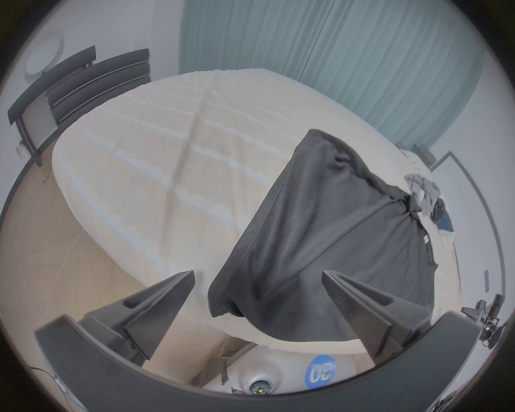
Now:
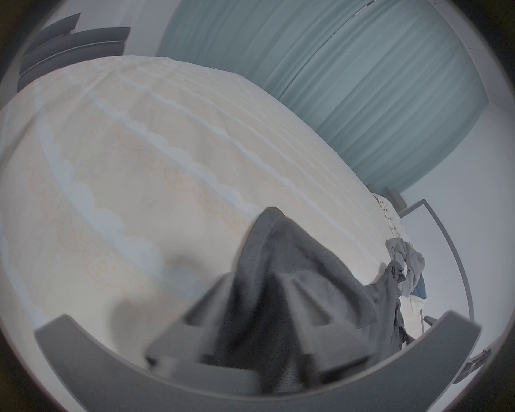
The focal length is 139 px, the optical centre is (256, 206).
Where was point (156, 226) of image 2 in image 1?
[285, 129]
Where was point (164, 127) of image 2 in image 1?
[267, 108]
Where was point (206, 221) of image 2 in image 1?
[296, 130]
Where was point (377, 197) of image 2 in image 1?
[405, 152]
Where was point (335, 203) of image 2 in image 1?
[348, 138]
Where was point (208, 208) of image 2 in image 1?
[295, 128]
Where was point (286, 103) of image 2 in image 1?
[306, 83]
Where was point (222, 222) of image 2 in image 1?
[300, 131]
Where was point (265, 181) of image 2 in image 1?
[308, 125]
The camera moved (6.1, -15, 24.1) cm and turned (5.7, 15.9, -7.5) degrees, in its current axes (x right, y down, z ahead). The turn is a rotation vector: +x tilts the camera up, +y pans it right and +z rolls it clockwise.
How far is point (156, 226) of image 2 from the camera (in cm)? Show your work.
Match in image 1: (285, 129)
Lens distortion: too large to triangulate
Estimated depth ≈ 7.1 cm
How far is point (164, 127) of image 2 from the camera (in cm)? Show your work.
Match in image 1: (267, 108)
Lens distortion: too large to triangulate
Estimated depth ≈ 11.3 cm
